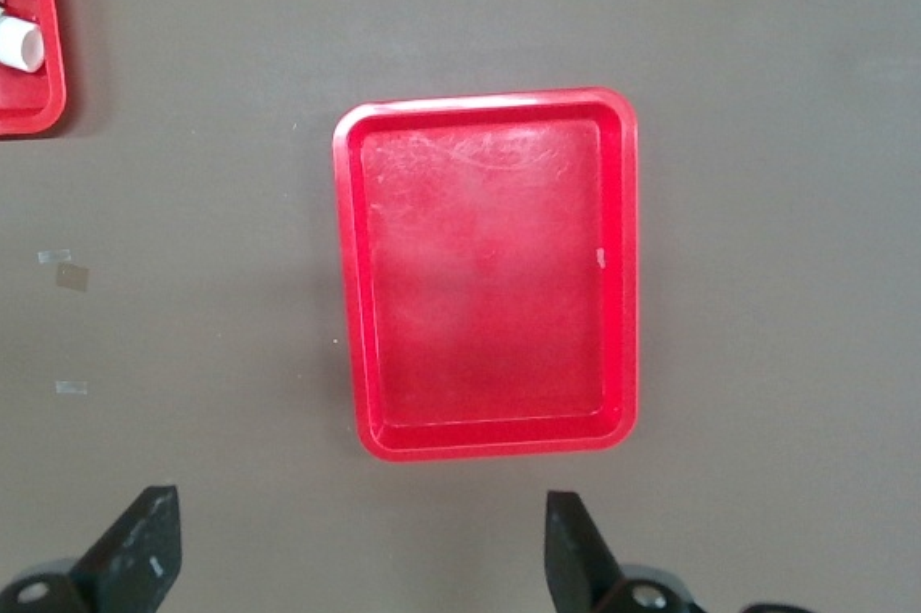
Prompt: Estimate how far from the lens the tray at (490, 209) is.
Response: 57.7 centimetres

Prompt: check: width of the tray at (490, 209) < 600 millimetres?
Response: yes

